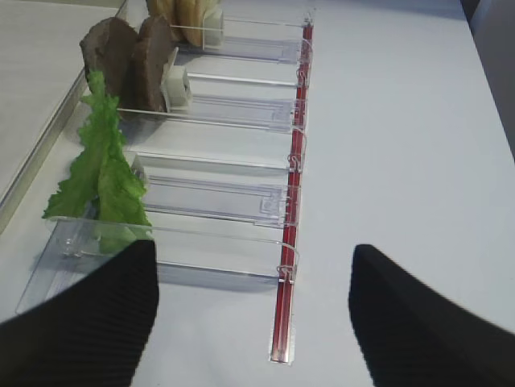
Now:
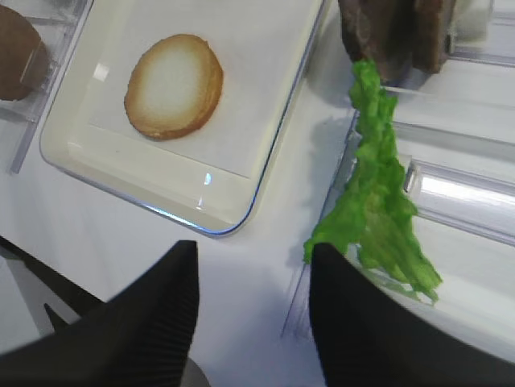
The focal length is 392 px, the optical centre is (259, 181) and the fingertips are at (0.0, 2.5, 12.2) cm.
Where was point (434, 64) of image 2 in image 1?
[149, 101]
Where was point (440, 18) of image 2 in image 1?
[147, 64]
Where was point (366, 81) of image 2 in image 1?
[97, 86]
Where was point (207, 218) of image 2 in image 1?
out of view
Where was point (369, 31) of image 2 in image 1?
[104, 72]
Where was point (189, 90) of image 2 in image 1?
out of view
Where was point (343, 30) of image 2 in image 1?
[85, 70]
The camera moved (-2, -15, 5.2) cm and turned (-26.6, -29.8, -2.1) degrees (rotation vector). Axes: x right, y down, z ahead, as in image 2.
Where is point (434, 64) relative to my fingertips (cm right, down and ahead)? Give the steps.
Match in image 1: (149, 101)
Lens distortion: small
With the camera's turn undone = (149, 101) rotated by (26.6, 29.8, 2.1) degrees = (369, -130)
Disparity in y = -130 − 64 = -194 px
Pixels from centre = -130 − 181 = -311 px
Depth = (focal length × move down − pixels from centre × move ahead) / disparity = (392 × (-15) − (-311) × 5.2) / (-194) = (-5880 − (-1617.2)) / (-194) = -4262.8 / (-194) = 22.0 cm
Right of the camera = (x − centre x) × depth / focal length = (434 − 259) × 22.0 / 392 = 9.8 cm
Down from the camera = (y − centre y) × depth / focal length = (64 − 181) × 22.0 / 392 = -6.6 cm
Offset = (right, down, depth) − fingertips = (9.8, -6.6, 22.0) − (0.0, 2.5, 12.2) = (9.8, -9.1, 9.8) cm
Would closing now pinch that exact spot? no
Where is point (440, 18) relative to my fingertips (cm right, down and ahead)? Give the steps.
Match in image 1: (147, 64)
Lens distortion: small
With the camera's turn undone = (147, 64) rotated by (26.6, 29.8, 2.1) degrees = (368, -189)
Disparity in y = -189 − 18 = -207 px
Pixels from centre = -189 − 181 = -370 px
Depth = (focal length × move down − pixels from centre × move ahead) / disparity = (392 × (-15) − (-370) × 5.2) / (-207) = (-5880 − (-1924)) / (-207) = -3956 / (-207) = 19.1 cm
Right of the camera = (x − centre x) × depth / focal length = (440 − 259) × 19.1 / 392 = 8.8 cm
Down from the camera = (y − centre y) × depth / focal length = (18 − 181) × 19.1 / 392 = -7.9 cm
Offset = (right, down, depth) − fingertips = (8.8, -7.9, 19.1) − (0.0, 2.5, 12.2) = (8.8, -10.4, 6.9) cm
Would closing now pinch that exact spot? no
